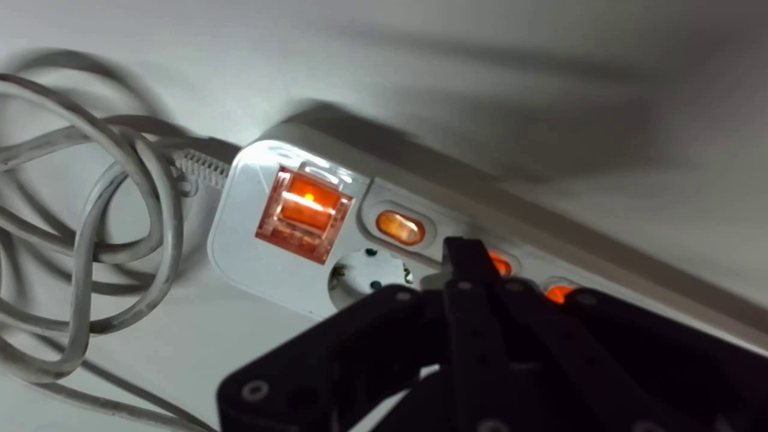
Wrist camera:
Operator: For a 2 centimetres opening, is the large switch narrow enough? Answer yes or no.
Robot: no
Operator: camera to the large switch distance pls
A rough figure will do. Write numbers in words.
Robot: nineteen centimetres
